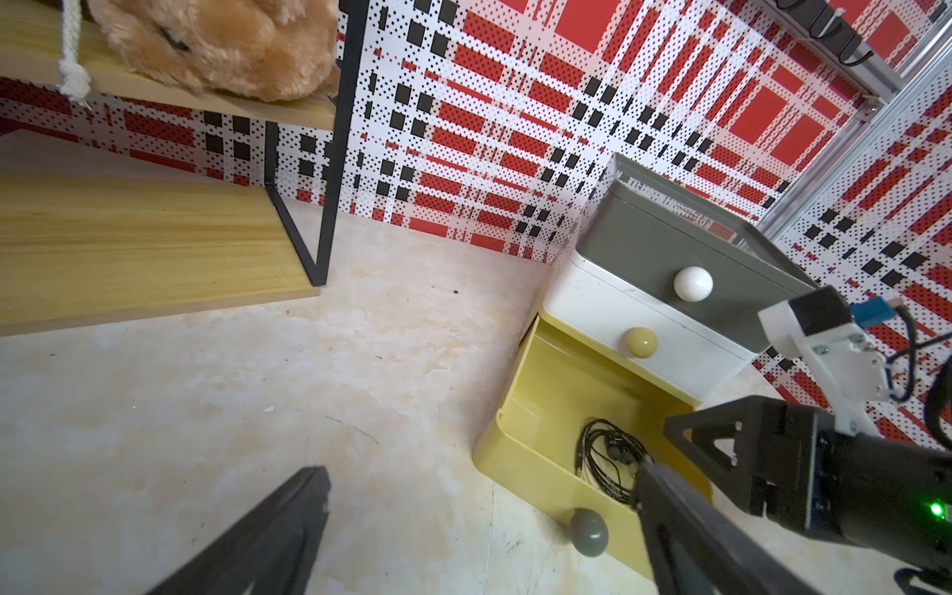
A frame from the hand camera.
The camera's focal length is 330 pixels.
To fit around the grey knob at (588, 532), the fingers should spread 3 centimeters.
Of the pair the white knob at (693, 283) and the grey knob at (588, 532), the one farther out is the white knob.
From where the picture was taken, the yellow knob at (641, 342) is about 32 centimeters away.
